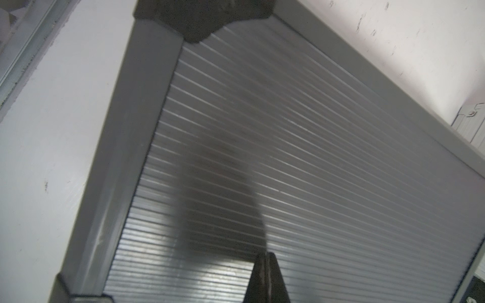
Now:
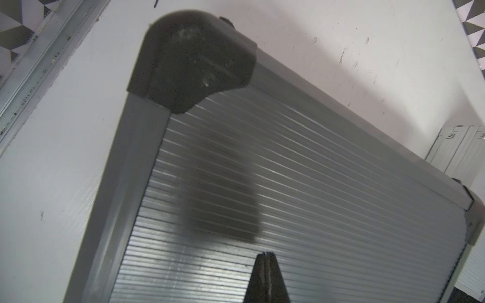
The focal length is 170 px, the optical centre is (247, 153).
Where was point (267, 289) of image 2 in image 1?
on the gripper
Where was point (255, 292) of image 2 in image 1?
on the gripper
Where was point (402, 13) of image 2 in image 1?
out of view
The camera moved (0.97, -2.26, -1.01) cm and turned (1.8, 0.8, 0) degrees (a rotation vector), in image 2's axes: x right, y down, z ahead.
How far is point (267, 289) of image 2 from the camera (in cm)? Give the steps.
In image 1: it moves with the camera, so can't triangulate
Depth by eye ~ 6.4 cm
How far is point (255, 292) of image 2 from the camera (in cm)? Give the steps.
In image 1: it moves with the camera, so can't triangulate
Depth by eye ~ 6.3 cm
